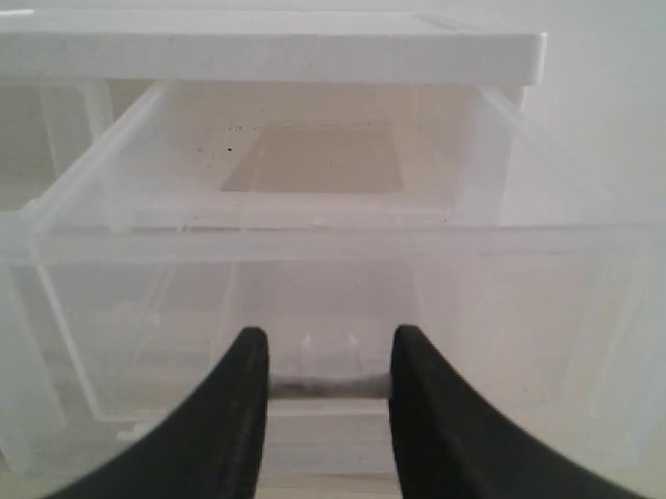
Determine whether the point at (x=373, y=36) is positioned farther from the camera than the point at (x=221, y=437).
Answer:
yep
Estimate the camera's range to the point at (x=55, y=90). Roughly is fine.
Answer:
Roughly 21 cm.
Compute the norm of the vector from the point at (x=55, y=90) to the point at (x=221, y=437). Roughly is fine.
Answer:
Straight line: 18 cm.
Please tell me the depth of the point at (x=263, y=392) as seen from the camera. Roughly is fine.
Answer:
Estimated at 9 cm.
